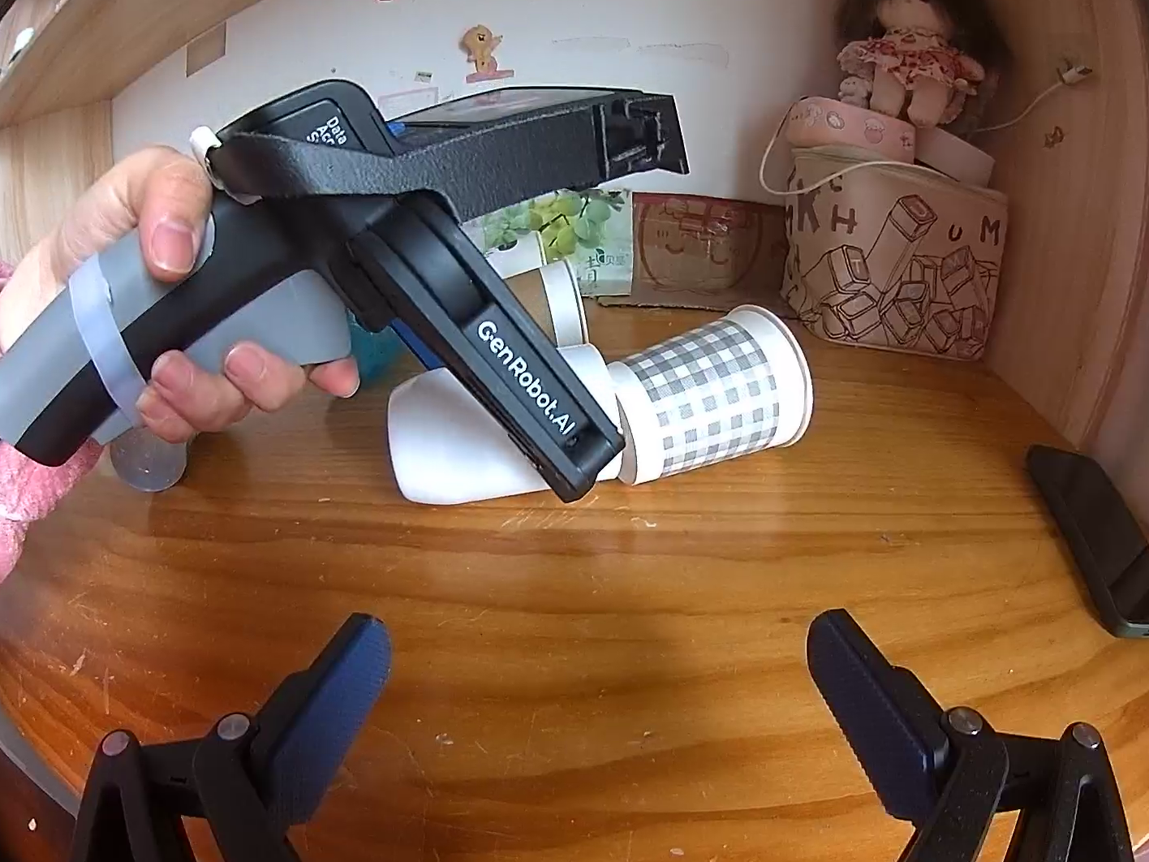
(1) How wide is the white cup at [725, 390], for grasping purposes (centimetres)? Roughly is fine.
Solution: 6
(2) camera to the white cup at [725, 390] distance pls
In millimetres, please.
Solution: 198
